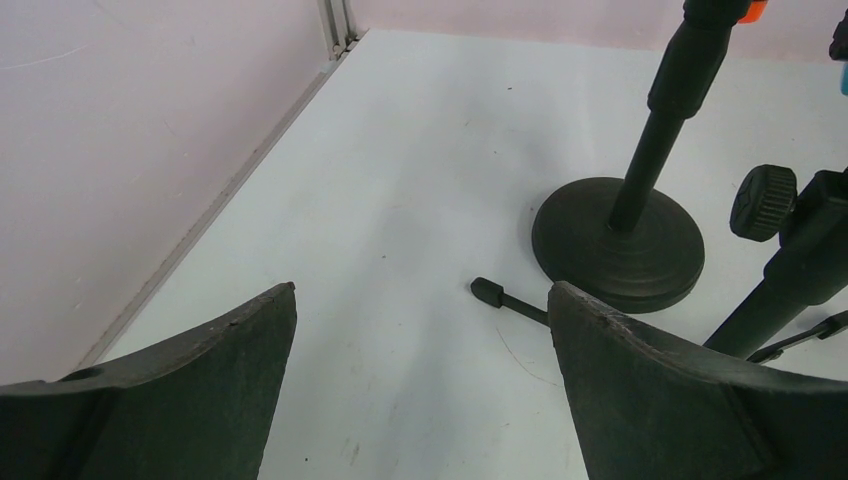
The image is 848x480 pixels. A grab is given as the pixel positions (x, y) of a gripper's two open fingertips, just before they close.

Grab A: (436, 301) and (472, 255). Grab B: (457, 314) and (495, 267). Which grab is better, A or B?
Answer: B

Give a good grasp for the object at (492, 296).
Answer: [[473, 321], [514, 279]]

